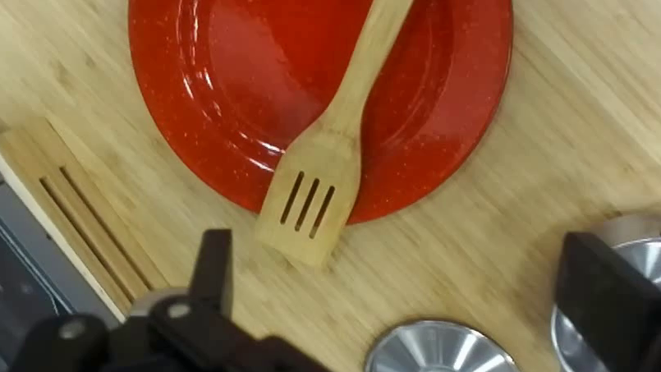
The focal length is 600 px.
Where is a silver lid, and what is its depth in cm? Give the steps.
Location: (432, 355)
Endpoints: (368, 354), (508, 354)
Span in the image = 508 - 368 = 140 px
True span ≈ 10.6 cm
Depth = focal length · true span / span in the image = 600 · 10.6 / 140 = 45.4 cm
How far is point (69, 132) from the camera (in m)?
0.510
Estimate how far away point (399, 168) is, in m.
0.413
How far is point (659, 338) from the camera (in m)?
0.101
